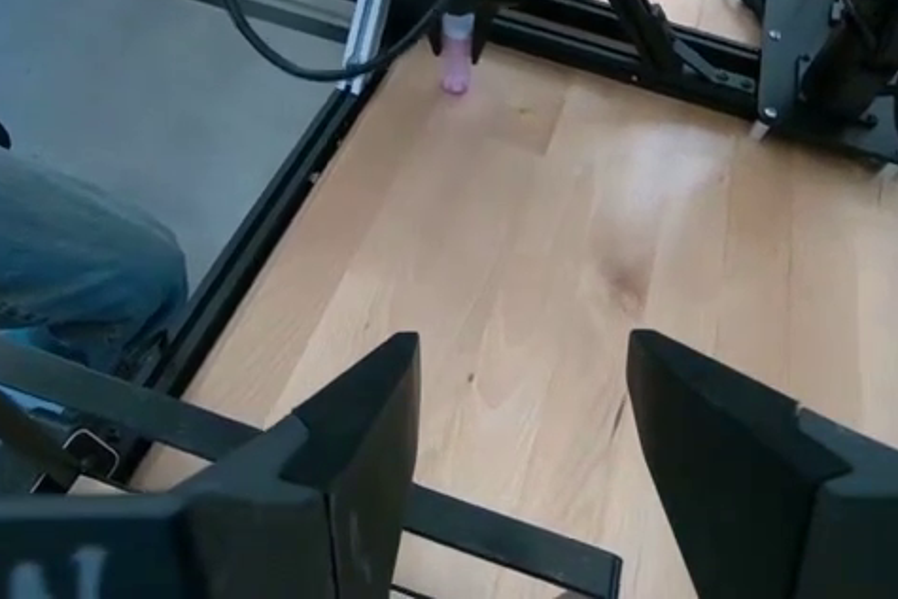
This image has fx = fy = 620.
Input: Relative to the claw's center line in the wrist camera, how far up or down is the bottle located at (x=454, y=65)?
Output: Up by 0.030 m
Input: Is the gripper more to the left than the bottle located at (x=454, y=65) is? True or false?
Output: False
Input: Measured only along the gripper's pointing direction, how far away from the fingertips is the bottle located at (x=454, y=65)?
Output: Roughly 0.398 m
